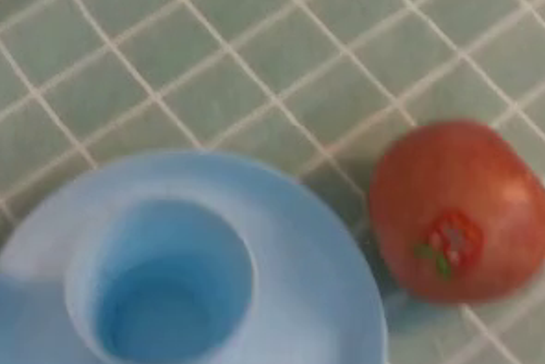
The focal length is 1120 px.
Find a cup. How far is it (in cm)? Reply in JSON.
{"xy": [157, 279], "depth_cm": 53.8}
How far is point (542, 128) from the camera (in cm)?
60.7
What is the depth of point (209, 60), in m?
0.624
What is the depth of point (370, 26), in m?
0.636
